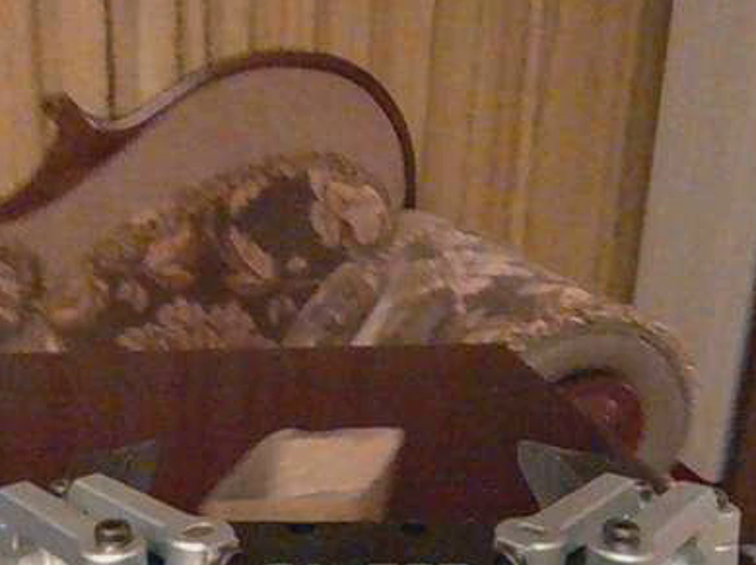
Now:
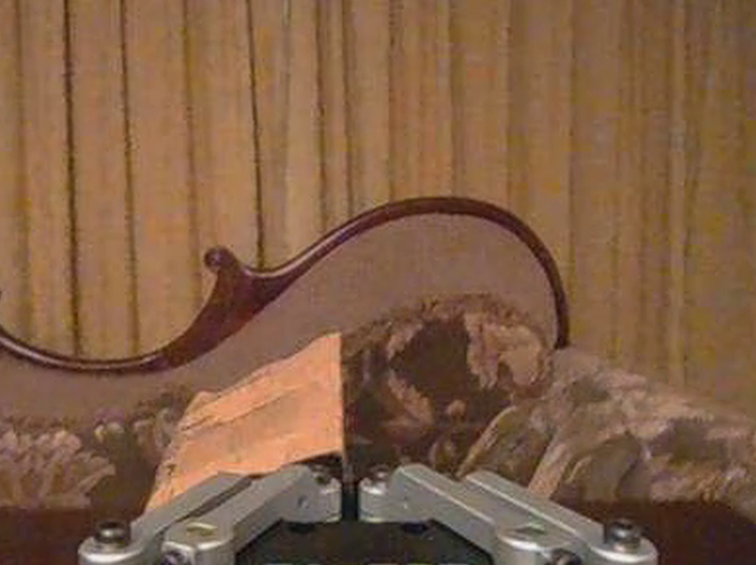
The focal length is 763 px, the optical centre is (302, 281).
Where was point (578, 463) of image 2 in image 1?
[397, 314]
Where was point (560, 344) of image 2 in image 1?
[407, 204]
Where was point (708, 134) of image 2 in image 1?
[566, 4]
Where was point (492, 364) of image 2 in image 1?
[335, 222]
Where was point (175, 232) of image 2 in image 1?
[16, 77]
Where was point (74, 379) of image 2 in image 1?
out of view
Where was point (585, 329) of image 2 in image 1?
[433, 188]
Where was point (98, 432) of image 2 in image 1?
out of view
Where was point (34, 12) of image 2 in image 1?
out of view
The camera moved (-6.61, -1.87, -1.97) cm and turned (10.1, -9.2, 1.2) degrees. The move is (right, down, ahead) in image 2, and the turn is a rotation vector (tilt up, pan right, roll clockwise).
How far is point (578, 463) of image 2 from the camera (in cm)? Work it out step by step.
Match in image 1: (397, 314)
Lens distortion: small
Corrected for the turn = (397, 314) rotated by (-10.1, 9.2, -1.2) degrees = (531, 452)
Disparity in x = 531 - 578 = -47 px
Pixels from centre = 531 - 302 = 229 px
Depth = (focal length * move right - pixels from centre * move ahead) / disparity = (763 * (-6.61) - 229 * (-1.97)) / (-47) = (-5043.43 - (-451.13)) / (-47) = -4592.3 / (-47) = 97.7 cm
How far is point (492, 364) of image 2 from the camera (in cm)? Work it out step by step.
Match in image 1: (335, 222)
Lens distortion: small
Corrected for the turn = (335, 222) rotated by (-10.1, 9.2, -1.2) degrees = (460, 355)
Disparity in x = 460 - 492 = -32 px
Pixels from centre = 460 - 302 = 158 px
Depth = (focal length * move right - pixels from centre * move ahead) / disparity = (763 * (-6.61) - 158 * (-1.97)) / (-32) = (-5043.43 - (-311.26)) / (-32) = -4732.17 / (-32) = 147.9 cm
